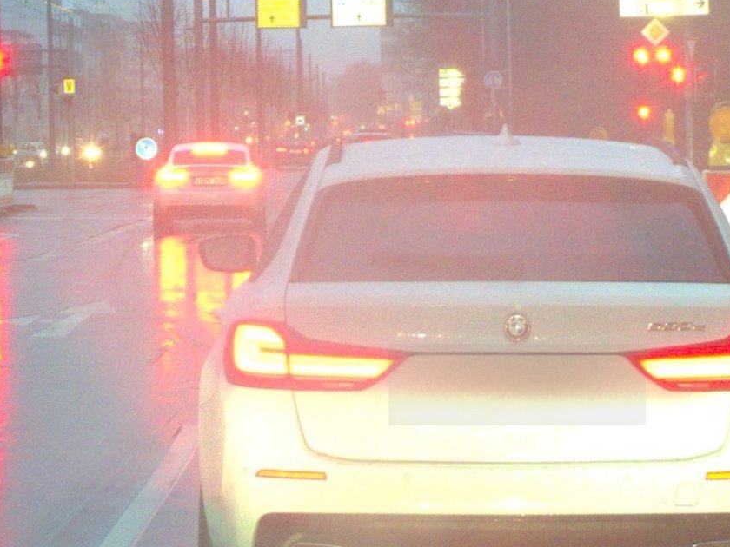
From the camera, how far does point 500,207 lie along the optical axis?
7.85m

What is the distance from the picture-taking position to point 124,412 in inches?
306

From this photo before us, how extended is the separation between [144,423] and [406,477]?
2.27 feet

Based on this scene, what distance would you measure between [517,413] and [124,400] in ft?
3.35

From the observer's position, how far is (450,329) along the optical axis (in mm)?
7759

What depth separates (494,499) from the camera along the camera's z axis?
7.76 meters

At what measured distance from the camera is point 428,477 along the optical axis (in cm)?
780

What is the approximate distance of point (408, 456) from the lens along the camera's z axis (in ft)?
25.5

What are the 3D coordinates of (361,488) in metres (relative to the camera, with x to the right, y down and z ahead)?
(-0.01, 0.55, 7.75)

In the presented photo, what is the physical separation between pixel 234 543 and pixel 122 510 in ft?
0.99

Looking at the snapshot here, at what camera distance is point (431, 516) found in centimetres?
773

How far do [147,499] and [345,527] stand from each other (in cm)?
52

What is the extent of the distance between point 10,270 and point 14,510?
611 millimetres

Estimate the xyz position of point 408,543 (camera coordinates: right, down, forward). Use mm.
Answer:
(111, 697, 7757)

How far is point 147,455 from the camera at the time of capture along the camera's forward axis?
7.82 meters

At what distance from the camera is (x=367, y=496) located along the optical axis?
7790 mm

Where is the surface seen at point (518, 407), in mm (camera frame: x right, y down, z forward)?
(402, 349, 7792)

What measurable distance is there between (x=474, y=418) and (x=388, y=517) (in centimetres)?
34
